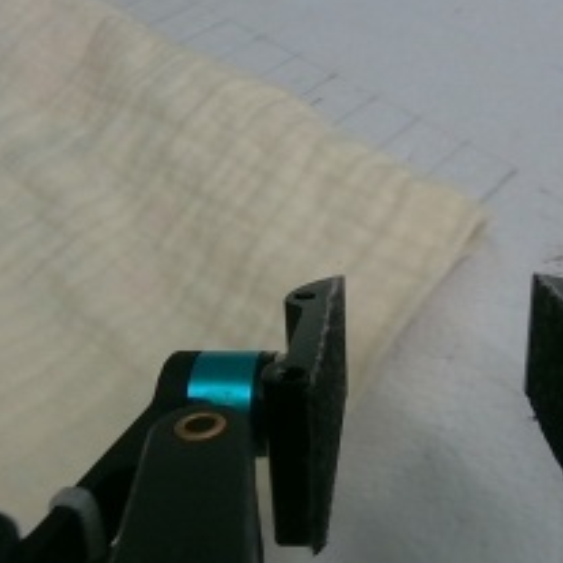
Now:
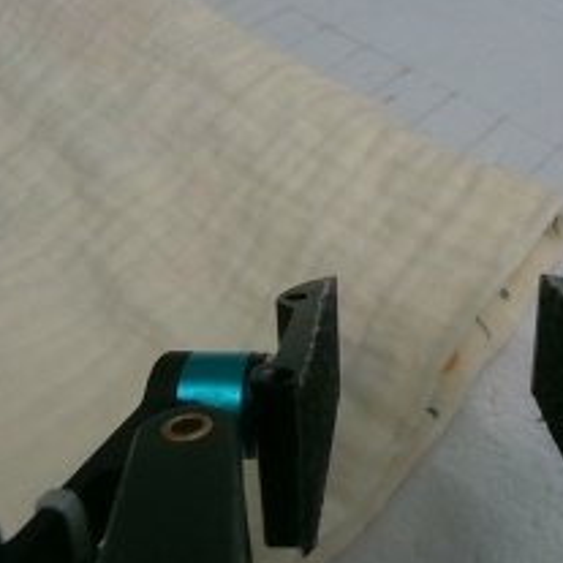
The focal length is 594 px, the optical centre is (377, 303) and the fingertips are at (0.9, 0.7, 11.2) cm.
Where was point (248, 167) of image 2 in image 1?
[197, 187]
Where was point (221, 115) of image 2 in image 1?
[171, 143]
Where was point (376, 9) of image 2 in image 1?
[307, 22]
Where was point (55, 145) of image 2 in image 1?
[18, 176]
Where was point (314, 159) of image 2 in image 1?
[255, 175]
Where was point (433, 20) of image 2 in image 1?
[359, 31]
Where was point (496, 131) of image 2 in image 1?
[411, 129]
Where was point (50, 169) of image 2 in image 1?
[12, 197]
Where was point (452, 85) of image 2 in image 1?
[374, 89]
